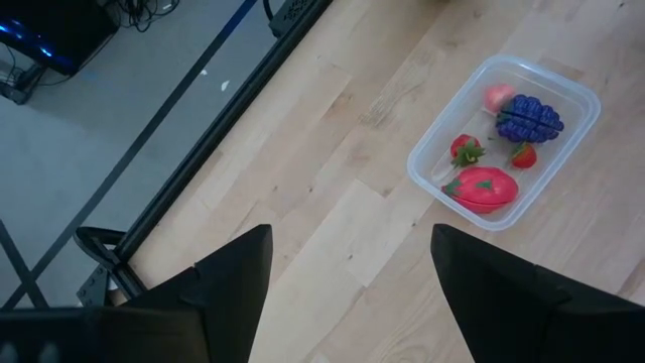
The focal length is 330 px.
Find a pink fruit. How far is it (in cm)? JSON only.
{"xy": [500, 92], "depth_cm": 36.3}
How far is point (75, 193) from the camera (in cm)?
177.6
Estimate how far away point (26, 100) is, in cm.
212.9
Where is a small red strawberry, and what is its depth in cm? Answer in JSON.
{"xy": [525, 156], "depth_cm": 34.6}
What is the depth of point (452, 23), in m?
0.433
